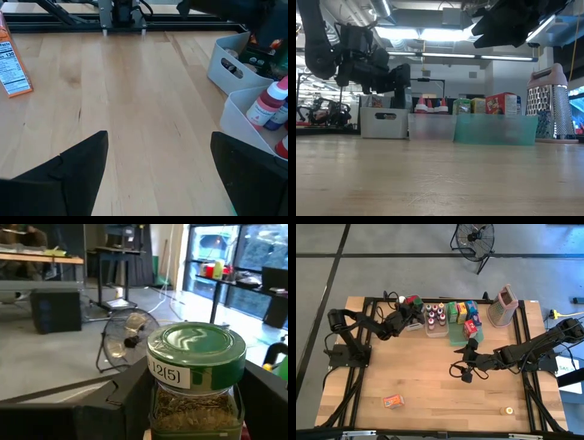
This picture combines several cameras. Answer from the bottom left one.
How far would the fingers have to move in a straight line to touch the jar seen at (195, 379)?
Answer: 3.5 cm
